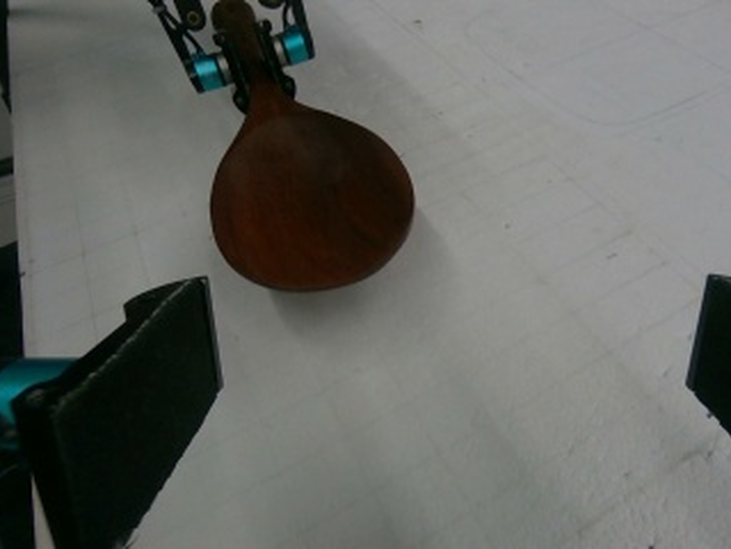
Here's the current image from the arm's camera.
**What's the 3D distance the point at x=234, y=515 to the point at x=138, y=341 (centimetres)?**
approximately 10.7 cm

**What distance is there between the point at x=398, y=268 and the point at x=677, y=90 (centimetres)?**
approximately 19.3 cm

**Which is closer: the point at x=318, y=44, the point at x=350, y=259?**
the point at x=350, y=259

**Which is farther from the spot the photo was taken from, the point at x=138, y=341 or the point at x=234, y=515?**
the point at x=234, y=515

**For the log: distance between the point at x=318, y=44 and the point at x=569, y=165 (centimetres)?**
approximately 19.0 cm

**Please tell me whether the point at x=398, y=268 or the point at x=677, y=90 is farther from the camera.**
the point at x=677, y=90

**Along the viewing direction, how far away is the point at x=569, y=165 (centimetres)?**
approximately 23.3 cm

